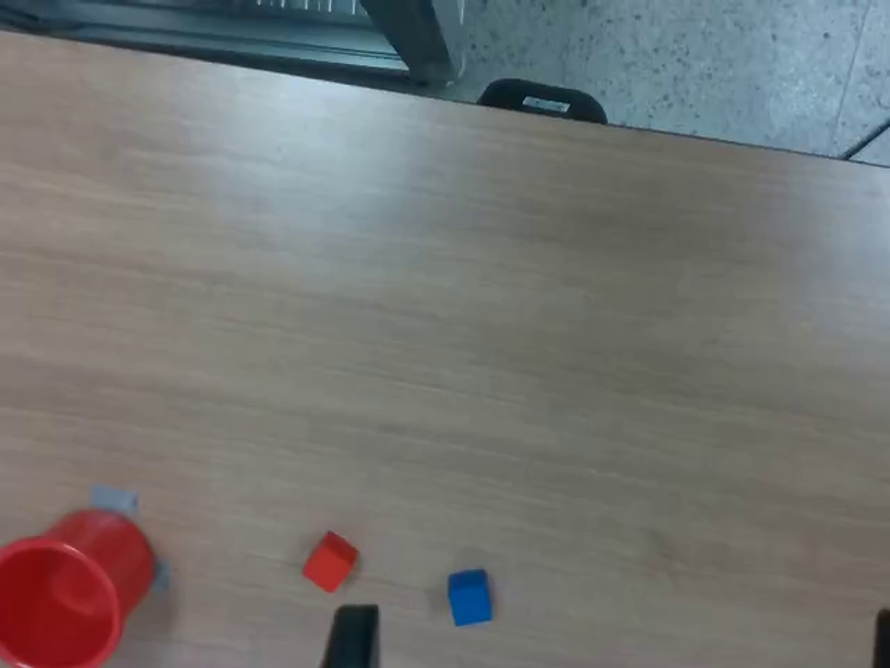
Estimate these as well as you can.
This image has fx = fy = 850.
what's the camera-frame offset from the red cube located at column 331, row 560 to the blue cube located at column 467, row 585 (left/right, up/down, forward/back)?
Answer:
right 90 mm / down 18 mm / forward 5 mm
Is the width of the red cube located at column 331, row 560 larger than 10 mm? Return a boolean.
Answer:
true
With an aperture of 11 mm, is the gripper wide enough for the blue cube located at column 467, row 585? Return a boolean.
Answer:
false
